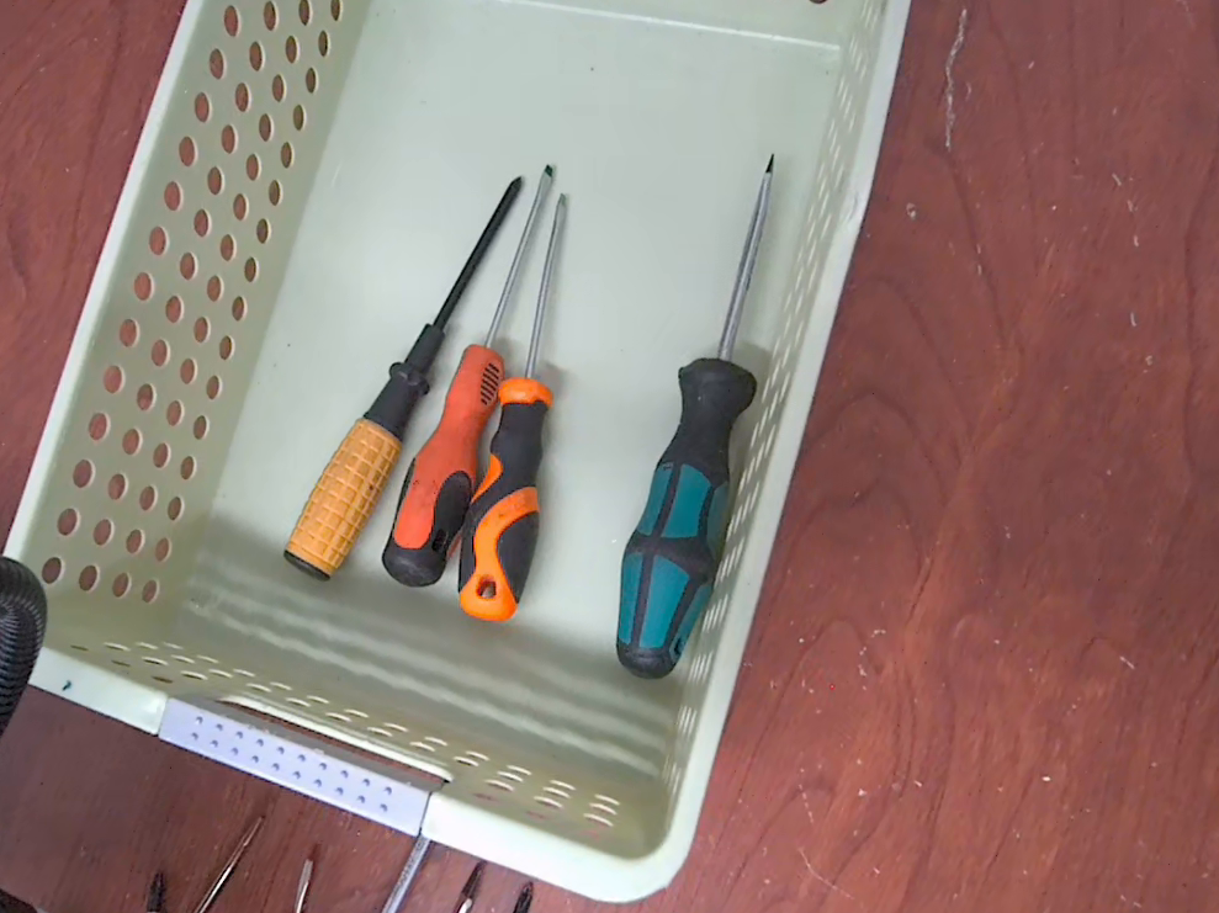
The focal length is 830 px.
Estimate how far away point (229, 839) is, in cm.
31.3
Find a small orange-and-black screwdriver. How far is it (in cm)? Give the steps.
Pixel: (440, 478)
Edge pixels: (405, 583), (549, 165)
Size in pixels = √((549 - 405)² + (583 - 165)²) = 442 px
Real size ≈ 16.1 cm
Distance from the camera = focal length × real size / size in pixels = 830 × 16.1 / 442 = 30.2 cm
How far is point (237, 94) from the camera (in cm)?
29.3
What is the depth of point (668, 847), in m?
0.204
